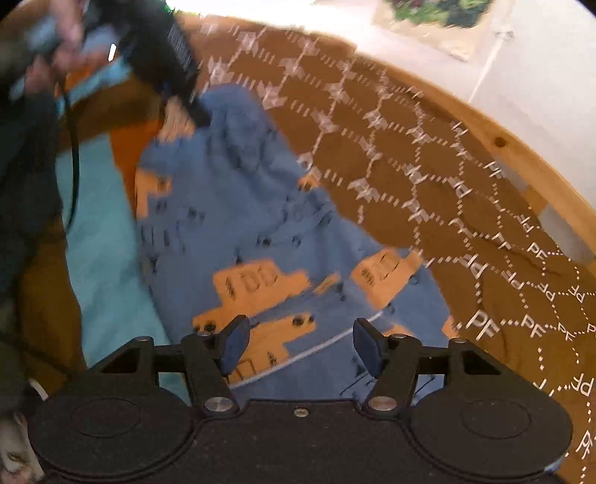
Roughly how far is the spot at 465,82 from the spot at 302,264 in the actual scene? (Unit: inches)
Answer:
20.5 in
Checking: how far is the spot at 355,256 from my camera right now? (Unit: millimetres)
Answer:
235 mm
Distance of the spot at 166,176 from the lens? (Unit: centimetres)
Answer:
21.9 cm
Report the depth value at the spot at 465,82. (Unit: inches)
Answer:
16.2 in
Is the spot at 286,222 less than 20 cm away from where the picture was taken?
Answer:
no
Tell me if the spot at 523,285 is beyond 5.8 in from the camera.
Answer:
yes
